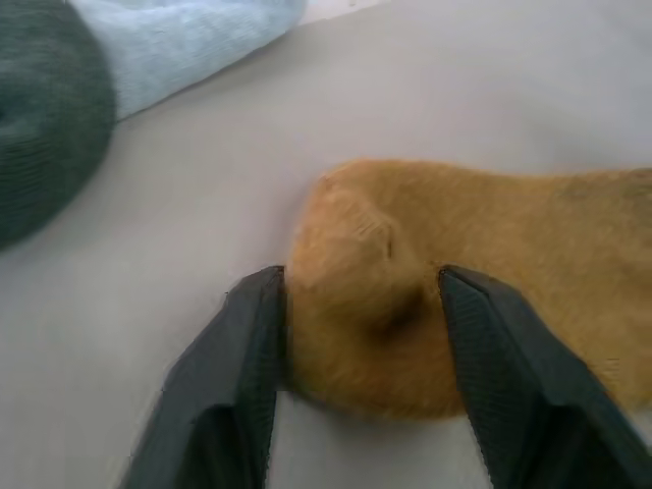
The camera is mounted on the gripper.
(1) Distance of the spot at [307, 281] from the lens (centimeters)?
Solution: ~9.0 cm.
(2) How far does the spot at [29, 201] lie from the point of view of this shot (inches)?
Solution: ~3.6 in.
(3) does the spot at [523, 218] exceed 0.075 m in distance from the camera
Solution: Yes.
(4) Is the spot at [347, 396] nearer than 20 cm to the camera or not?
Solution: Yes.
